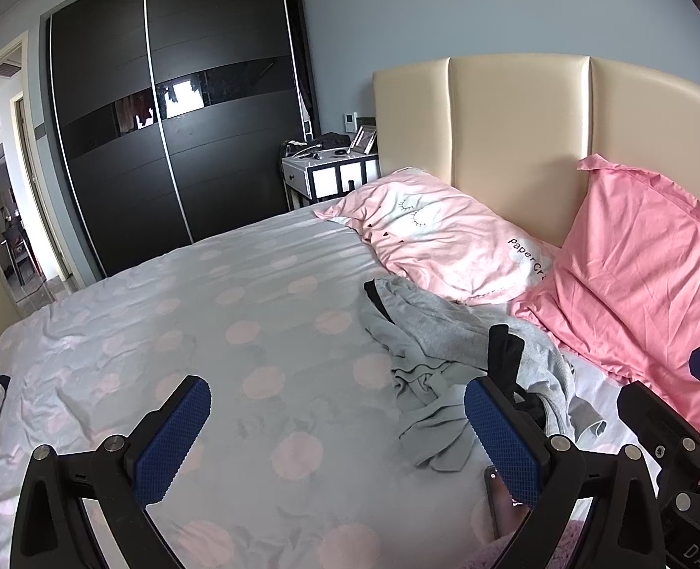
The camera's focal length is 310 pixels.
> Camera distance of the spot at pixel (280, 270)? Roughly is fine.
around 75 cm
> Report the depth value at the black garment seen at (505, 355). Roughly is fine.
around 35 cm
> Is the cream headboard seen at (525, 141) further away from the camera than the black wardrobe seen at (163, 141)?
no
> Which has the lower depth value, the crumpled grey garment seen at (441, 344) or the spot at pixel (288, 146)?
the crumpled grey garment seen at (441, 344)
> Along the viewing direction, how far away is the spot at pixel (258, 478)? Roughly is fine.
around 32 cm
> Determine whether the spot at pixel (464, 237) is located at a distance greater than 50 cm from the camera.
yes
